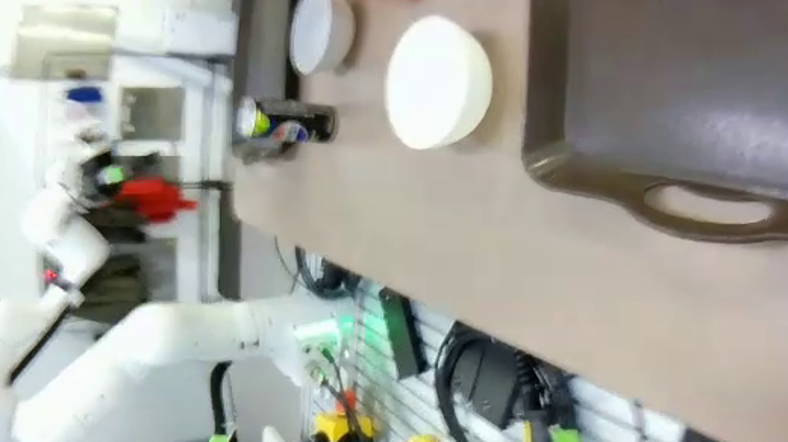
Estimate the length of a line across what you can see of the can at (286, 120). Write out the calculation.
Physical span ≈ 5.3 cm
Edges: (285, 143), (287, 100)
Apparent span = √((287 - 285)² + (143 - 100)²) = 43 px
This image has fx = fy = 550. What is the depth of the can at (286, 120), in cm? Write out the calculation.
Depth = focal length × physical span / apparent span = 550 × 5.3 / 43 = 67.8 cm
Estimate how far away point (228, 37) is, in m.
3.673
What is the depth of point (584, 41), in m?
0.346
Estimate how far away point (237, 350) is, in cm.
93.4
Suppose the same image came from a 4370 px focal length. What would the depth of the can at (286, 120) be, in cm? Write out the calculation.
Depth = focal length × physical span / apparent span = 4370 × 5.3 / 43 = 538.6 cm
